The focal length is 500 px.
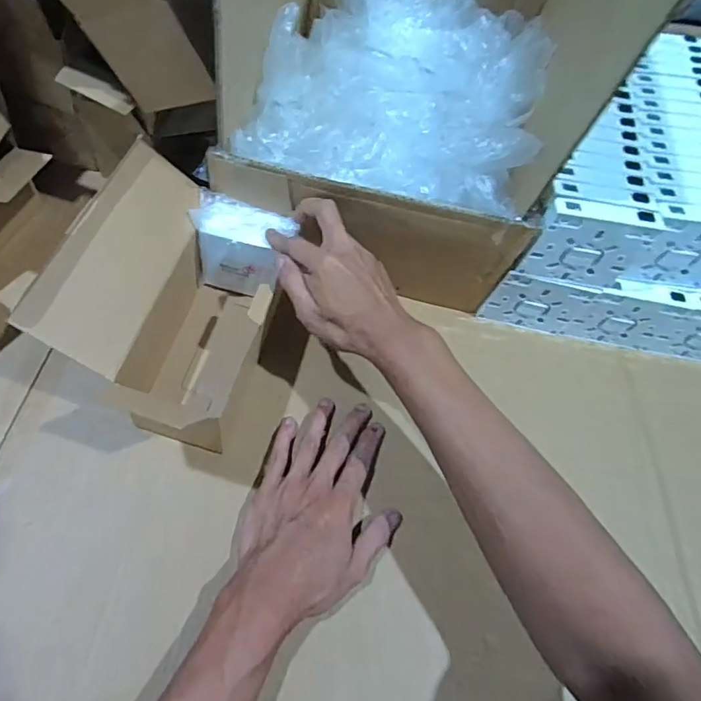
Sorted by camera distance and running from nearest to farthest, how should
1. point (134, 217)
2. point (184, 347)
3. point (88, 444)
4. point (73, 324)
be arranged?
point (73, 324) → point (134, 217) → point (88, 444) → point (184, 347)

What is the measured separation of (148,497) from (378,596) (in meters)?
0.206

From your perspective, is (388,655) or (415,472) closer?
(388,655)

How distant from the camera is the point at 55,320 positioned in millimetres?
351

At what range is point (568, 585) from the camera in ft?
1.159

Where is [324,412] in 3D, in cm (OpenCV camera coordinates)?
(-3.0, 5.3, 48.7)

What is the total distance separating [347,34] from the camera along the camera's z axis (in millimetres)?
494

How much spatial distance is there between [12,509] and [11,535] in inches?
0.80

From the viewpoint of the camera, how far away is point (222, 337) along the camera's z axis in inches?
20.09

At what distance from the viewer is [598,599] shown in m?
0.344

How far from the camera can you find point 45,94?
0.471 metres

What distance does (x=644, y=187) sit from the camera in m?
0.467

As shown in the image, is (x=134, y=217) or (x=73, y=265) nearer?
(x=73, y=265)

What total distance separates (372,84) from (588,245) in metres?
0.255

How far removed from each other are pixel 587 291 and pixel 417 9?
0.350 metres

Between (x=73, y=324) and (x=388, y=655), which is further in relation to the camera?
(x=388, y=655)

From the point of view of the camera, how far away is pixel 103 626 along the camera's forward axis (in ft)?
1.314

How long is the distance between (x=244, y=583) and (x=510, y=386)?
328 millimetres

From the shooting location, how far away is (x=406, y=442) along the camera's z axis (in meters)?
0.497

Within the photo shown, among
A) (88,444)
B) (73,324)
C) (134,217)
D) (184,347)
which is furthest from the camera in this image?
(184,347)

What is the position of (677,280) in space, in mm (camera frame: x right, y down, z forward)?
(307, -75, 534)

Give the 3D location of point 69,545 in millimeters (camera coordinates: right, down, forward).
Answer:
(-236, 159, 416)

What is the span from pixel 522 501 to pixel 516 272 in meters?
0.231
